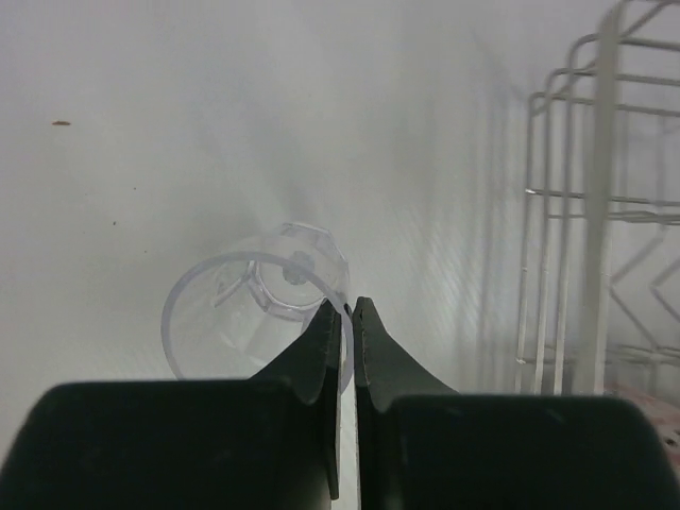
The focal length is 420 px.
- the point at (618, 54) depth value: 17.5cm.
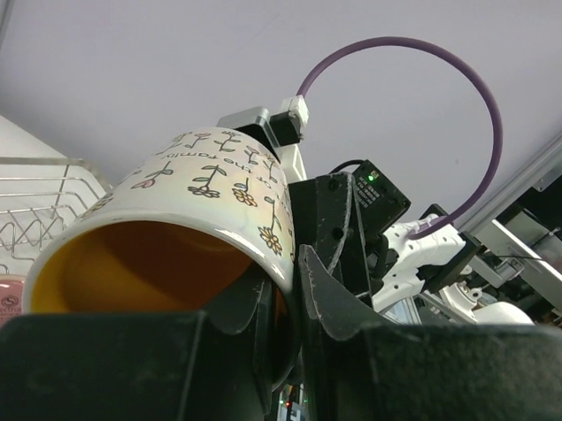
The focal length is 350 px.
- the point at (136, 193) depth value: 11.1cm.
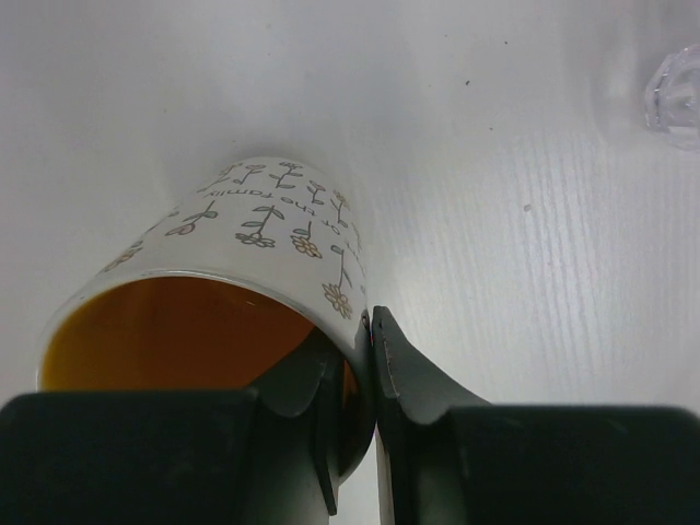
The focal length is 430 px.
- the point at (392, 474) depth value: 6.5cm.
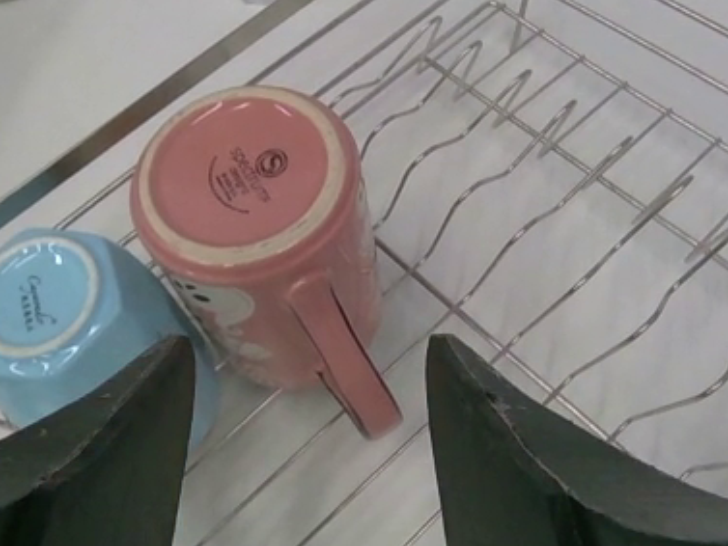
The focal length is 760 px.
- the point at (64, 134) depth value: 47.4cm.
